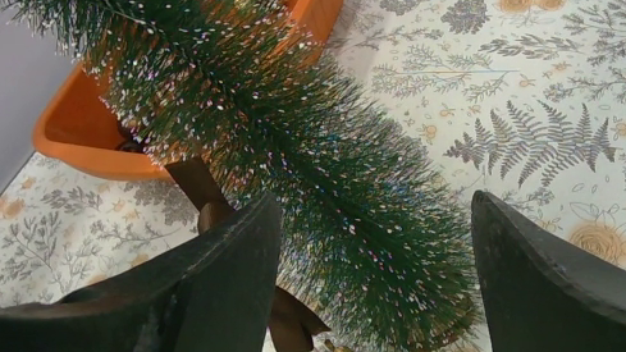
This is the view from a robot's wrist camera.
Where is the tree @ column 201, row 56 left-right relative to the gripper fingers, and how far? In centimetres, please. Count right as positive. -7
Distance between end-effector fingertips and the brown bow @ column 295, row 325? In centimetres, please. 14
What is the depth gap between the gripper fingertips and the tree @ column 201, row 56, along the approach direction only? In centimetres, please. 8
